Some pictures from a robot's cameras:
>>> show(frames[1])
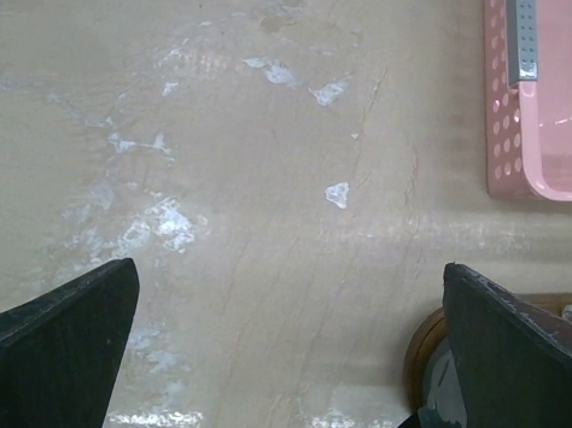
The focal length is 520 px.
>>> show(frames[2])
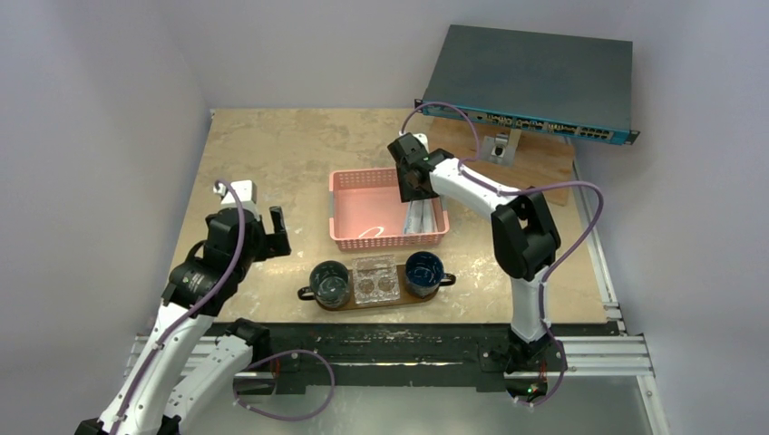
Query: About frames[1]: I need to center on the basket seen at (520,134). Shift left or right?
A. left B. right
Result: B
